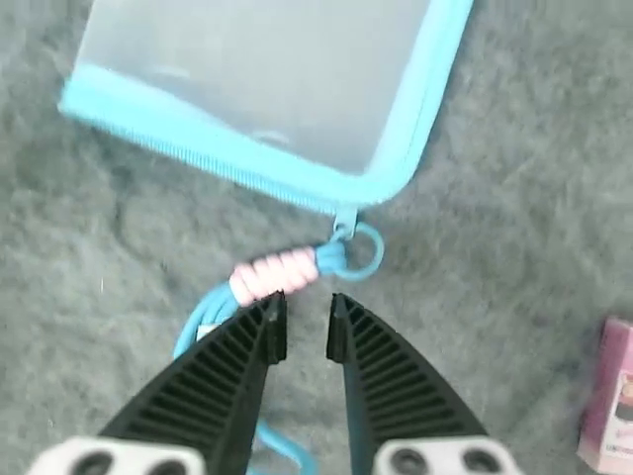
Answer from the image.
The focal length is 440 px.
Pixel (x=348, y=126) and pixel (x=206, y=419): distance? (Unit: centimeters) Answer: 12.9 centimeters
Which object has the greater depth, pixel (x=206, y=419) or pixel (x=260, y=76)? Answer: pixel (x=260, y=76)
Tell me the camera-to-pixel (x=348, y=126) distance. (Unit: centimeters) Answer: 18.1 centimeters
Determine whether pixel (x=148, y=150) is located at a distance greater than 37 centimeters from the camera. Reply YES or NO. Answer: NO
